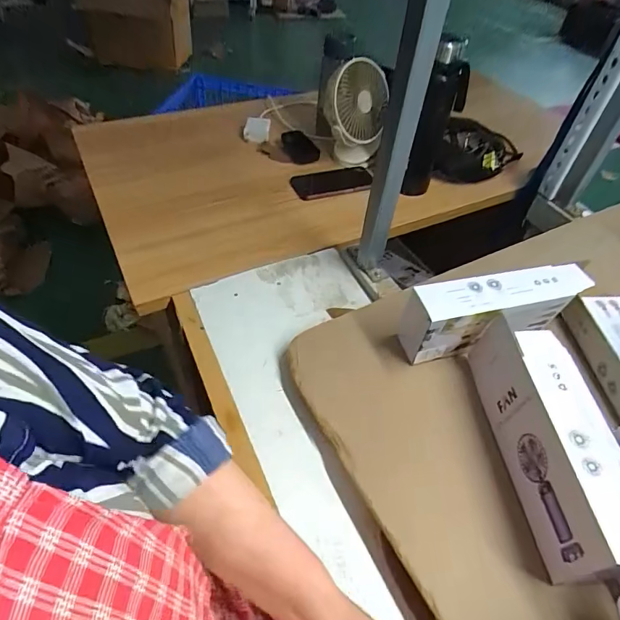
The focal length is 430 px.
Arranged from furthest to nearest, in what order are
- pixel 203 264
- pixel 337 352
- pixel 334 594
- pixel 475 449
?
1. pixel 203 264
2. pixel 337 352
3. pixel 475 449
4. pixel 334 594

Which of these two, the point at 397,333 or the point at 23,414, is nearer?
the point at 23,414

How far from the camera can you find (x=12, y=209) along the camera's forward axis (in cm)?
213.0

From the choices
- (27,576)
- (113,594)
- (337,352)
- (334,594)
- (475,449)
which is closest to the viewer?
(27,576)

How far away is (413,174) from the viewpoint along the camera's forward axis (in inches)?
32.49

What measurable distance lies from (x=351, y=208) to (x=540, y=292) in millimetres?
381

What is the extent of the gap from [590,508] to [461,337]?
0.693 feet

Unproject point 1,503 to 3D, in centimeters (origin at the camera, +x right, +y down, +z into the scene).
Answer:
(-12.5, 7.8, 17.3)

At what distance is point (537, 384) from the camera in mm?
420

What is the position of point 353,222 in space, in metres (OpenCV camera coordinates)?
(0.075, -0.152, 0.742)

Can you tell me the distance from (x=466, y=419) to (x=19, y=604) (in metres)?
0.439

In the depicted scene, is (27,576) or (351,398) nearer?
(27,576)

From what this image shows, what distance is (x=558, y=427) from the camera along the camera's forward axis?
1.279ft

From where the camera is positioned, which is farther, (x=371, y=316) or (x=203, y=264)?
(x=203, y=264)

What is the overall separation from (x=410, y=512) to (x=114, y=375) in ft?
1.032

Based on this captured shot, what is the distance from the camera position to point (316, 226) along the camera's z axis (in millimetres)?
746

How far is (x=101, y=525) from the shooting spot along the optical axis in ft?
0.686

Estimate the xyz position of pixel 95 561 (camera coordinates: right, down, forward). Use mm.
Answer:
(-102, 119, 202)

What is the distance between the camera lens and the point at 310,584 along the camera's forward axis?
1.014 ft

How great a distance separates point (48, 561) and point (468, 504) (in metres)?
0.390

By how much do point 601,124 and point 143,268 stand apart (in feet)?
2.525

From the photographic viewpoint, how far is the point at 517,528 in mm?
431

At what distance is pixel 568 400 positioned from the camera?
0.406 meters
